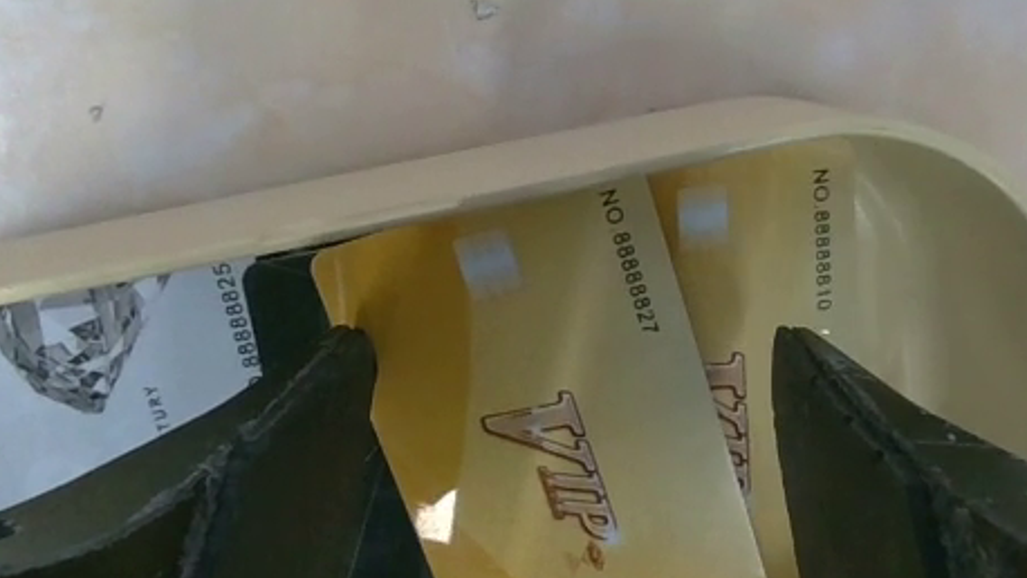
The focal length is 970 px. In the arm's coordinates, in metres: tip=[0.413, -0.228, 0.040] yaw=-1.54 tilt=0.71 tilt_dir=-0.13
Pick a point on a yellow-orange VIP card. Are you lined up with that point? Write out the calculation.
Yellow-orange VIP card: pixel (546, 424)
Going straight down, the gripper lands at: (565, 347)
Offset right in the image ≈ -0.003 m
Offset up in the image ≈ -0.013 m
Image right, in the arm's axes = (cos(yaw), sin(yaw)) = (cos(-1.54), sin(-1.54)) = (0.031, -1.000)
Image up, in the arm's axes = (-sin(yaw), cos(yaw)) = (1.000, 0.031)
Move = offset right × image right + offset up × image up = -0.003 × (0.031, -1.000) + (-0.013) × (1.000, 0.031) = (-0.013, 0.003) m
Goal = tip + move = (0.413, -0.228) + (-0.013, 0.003) = (0.400, -0.225) m
Length of the move = √((-0.013)² + 0.003²) = 0.013 m
Lined up (within 0.02 m)? 0.013 < 0.02, so yes
